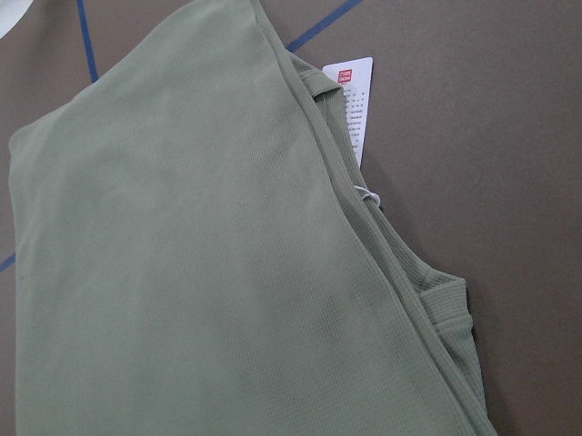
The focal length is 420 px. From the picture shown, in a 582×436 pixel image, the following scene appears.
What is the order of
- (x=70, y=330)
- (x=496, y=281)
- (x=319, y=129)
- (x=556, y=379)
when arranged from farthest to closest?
(x=70, y=330)
(x=319, y=129)
(x=496, y=281)
(x=556, y=379)

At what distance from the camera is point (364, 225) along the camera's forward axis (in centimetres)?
25.8

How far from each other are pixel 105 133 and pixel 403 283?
13.03 inches

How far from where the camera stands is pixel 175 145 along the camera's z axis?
14.49 inches

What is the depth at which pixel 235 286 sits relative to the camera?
0.293 meters

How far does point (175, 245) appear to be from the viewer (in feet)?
1.086

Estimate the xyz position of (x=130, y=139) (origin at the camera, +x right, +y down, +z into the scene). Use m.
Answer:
(-0.153, -0.073, 0.399)

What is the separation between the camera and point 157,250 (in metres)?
0.338

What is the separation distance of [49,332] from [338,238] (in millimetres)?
274

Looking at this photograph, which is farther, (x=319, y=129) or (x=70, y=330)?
(x=70, y=330)

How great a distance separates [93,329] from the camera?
34.2 centimetres

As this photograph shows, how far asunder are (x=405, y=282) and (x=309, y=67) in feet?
0.604

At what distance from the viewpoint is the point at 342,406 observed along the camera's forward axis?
0.769 ft

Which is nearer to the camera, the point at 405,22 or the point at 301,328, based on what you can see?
the point at 301,328

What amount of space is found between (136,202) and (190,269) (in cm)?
9.3

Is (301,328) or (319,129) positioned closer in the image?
(301,328)

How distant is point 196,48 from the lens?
1.323 feet

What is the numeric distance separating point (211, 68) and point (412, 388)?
0.308 m

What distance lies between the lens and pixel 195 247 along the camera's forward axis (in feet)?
1.054

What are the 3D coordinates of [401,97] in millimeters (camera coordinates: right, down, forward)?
(75, -81, 287)

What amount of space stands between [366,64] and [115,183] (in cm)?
24.3

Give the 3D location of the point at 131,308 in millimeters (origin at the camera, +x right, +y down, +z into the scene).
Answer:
(-126, 72, 330)

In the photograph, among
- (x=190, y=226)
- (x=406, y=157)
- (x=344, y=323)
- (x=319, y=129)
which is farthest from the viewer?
(x=190, y=226)
